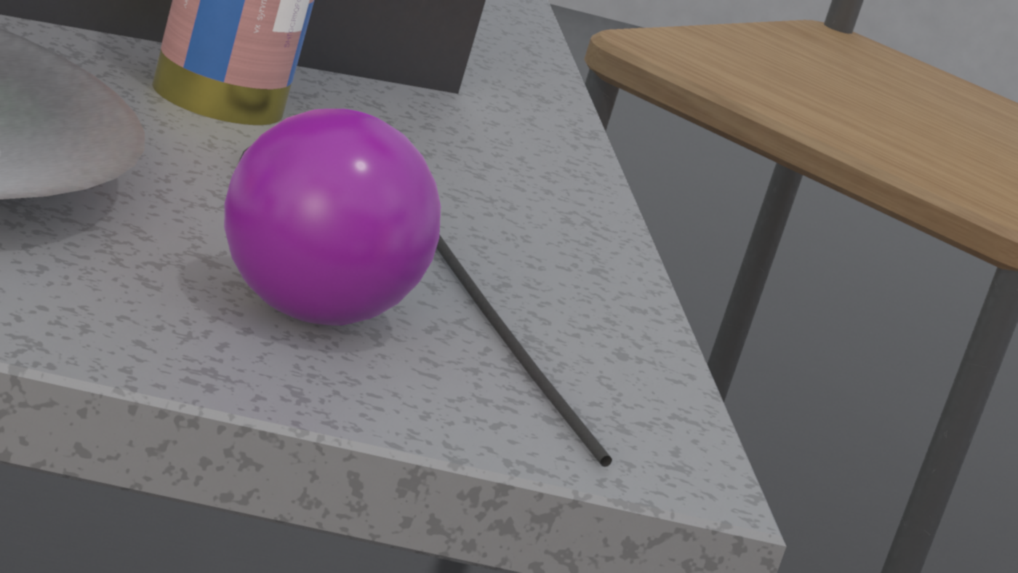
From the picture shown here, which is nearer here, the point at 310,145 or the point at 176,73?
the point at 310,145

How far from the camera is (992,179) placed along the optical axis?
1859mm

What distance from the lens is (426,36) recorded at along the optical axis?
40.49 inches

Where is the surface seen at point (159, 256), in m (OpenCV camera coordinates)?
(-0.111, -0.010, 0.765)

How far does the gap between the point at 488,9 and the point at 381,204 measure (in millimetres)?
509

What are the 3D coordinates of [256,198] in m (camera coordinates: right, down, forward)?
(-0.075, -0.026, 0.718)

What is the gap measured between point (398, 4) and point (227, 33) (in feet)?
0.43

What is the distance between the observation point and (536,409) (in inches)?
28.99

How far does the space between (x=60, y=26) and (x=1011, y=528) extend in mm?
1698

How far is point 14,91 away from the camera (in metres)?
0.84

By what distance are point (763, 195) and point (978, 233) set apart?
163.6cm

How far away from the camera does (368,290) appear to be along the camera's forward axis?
28.44 inches

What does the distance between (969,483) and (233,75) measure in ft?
5.84

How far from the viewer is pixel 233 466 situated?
2.209 ft

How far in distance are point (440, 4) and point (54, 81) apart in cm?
22.6

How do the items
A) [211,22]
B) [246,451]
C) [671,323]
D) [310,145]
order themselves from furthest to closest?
[211,22], [671,323], [310,145], [246,451]

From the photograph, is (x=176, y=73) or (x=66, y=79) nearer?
(x=66, y=79)

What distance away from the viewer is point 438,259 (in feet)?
2.75

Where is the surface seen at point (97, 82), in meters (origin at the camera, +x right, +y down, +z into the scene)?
(-0.144, -0.071, 0.845)

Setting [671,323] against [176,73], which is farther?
[176,73]

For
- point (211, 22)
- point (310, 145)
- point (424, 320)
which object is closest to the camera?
point (310, 145)

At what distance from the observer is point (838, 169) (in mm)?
1804

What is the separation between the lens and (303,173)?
0.71 metres
